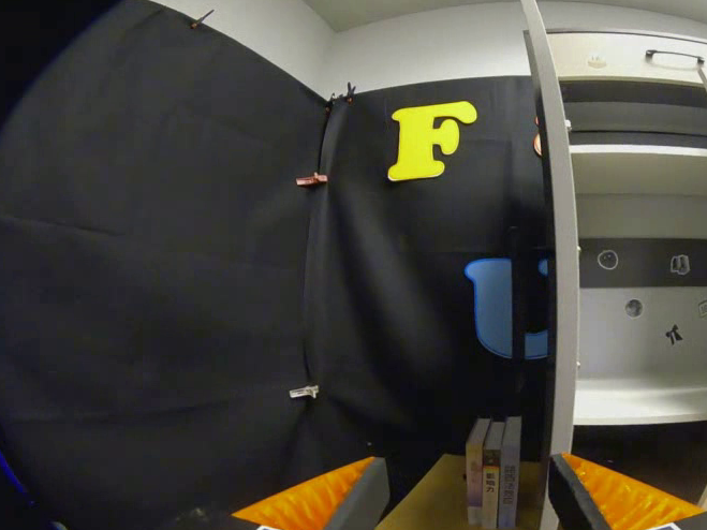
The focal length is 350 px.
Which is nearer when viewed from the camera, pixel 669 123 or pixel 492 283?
pixel 669 123

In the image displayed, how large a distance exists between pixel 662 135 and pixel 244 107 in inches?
42.33

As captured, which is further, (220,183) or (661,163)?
(220,183)

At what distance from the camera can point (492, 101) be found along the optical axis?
0.97 meters

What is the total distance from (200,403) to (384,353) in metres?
0.57

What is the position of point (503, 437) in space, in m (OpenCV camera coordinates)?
(0.279, 0.394, 0.556)

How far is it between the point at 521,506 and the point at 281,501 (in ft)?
2.42

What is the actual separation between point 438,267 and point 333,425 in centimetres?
65.3

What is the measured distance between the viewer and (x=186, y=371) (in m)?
0.67

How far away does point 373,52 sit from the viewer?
127.5 centimetres

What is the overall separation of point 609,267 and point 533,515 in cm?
64.3

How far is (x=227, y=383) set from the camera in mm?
761

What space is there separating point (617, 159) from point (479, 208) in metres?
0.54

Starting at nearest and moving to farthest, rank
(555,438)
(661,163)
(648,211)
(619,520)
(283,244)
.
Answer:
(619,520) → (555,438) → (661,163) → (648,211) → (283,244)

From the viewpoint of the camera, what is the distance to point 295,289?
1.02 metres

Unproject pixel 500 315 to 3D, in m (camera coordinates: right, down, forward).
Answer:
(0.418, 0.165, 0.906)

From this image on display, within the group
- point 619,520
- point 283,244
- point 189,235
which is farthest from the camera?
point 283,244

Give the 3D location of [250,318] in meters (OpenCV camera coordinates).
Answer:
(-0.276, 0.146, 0.864)

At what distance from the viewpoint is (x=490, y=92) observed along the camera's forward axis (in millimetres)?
976

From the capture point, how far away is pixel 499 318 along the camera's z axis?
907 mm

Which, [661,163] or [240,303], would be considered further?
[240,303]

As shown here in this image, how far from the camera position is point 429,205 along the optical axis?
1.02 metres

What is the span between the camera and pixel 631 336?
522mm
